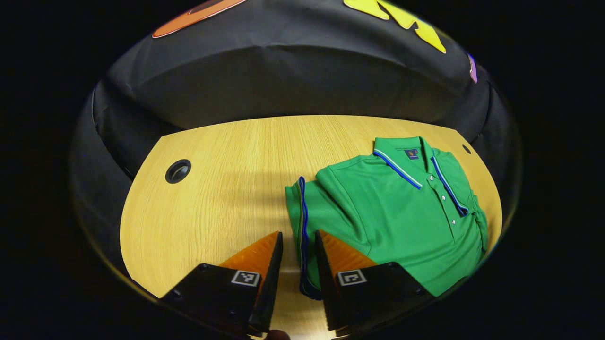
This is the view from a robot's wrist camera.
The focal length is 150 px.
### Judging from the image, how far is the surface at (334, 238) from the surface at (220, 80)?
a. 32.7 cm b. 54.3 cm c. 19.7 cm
a.

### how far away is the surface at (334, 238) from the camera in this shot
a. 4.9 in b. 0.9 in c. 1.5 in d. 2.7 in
a.

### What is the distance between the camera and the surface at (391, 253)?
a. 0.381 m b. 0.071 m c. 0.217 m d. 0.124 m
d.

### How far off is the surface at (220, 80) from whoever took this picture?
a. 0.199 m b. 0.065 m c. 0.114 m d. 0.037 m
a.

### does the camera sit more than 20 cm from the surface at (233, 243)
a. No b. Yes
a.

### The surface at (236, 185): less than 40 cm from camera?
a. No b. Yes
b.

